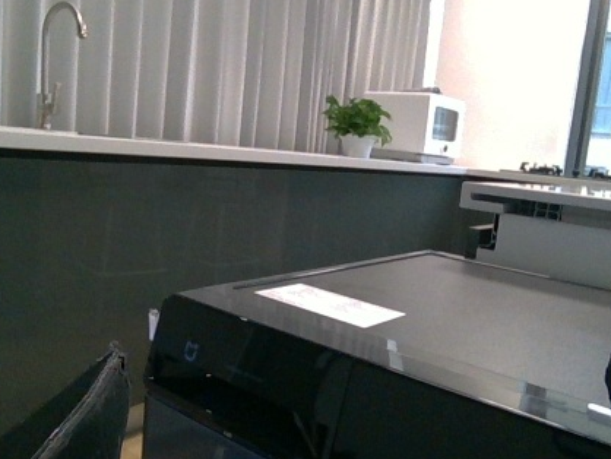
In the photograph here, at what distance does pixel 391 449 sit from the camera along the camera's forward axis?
1.212ft

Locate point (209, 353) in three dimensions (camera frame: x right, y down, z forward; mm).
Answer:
(-77, 99, 469)

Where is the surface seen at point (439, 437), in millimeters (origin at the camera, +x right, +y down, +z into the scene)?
(81, 127, 352)

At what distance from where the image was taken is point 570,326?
56.2cm

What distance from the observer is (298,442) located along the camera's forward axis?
0.412 meters

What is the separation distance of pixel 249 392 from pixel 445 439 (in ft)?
0.518

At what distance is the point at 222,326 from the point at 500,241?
1.871 feet

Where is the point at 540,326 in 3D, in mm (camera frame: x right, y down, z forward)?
(222, 92, 548)

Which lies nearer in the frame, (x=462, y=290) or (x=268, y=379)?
(x=268, y=379)

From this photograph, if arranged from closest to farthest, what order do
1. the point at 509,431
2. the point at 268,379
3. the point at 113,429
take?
the point at 113,429, the point at 509,431, the point at 268,379

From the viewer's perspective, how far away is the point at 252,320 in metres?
0.455

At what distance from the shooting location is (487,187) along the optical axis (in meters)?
0.915

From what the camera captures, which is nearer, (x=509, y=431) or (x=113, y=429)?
(x=113, y=429)

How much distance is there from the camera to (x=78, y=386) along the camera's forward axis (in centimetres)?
9.0

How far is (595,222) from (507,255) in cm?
13.2

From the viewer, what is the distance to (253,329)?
450mm

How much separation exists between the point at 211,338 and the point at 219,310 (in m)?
0.023

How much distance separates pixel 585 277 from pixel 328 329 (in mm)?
527

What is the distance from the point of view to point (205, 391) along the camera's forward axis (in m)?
0.468

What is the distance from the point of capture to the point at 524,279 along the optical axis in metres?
0.784

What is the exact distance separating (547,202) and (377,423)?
0.603 metres

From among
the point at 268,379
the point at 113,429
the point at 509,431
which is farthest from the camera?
the point at 268,379

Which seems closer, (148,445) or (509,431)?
(509,431)
